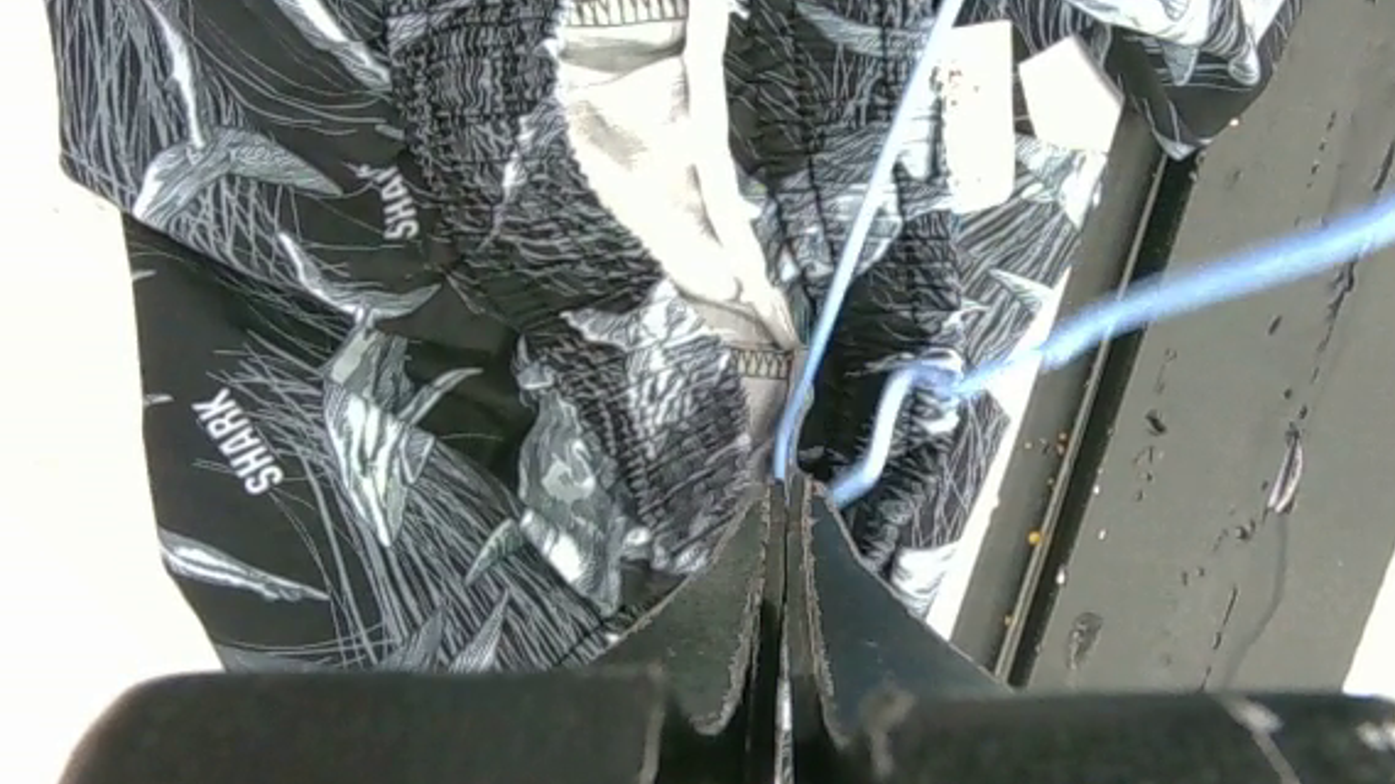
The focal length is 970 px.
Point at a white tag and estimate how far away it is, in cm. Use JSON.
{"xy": [976, 60], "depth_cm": 22.2}
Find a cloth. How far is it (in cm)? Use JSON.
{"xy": [476, 104], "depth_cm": 19.9}
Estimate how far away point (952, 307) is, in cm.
23.6
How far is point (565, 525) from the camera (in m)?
0.237
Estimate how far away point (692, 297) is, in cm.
21.9
